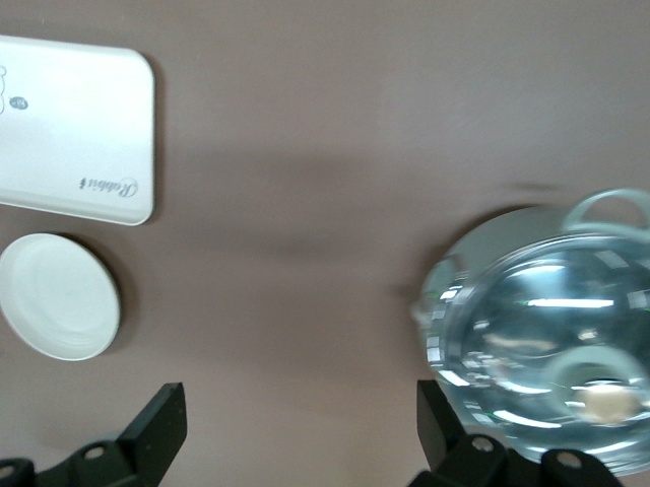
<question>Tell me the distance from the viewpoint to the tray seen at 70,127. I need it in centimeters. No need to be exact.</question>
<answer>Estimated at 52 centimeters.</answer>
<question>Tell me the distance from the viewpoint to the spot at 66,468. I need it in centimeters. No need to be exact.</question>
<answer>Estimated at 10 centimeters.</answer>
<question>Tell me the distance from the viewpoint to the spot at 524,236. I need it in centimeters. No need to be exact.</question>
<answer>Estimated at 36 centimeters.</answer>
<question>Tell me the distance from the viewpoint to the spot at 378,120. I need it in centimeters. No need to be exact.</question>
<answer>Estimated at 45 centimeters.</answer>
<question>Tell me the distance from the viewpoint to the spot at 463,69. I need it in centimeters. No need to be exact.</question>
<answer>Estimated at 42 centimeters.</answer>
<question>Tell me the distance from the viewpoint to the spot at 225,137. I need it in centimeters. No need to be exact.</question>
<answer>Estimated at 49 centimeters.</answer>
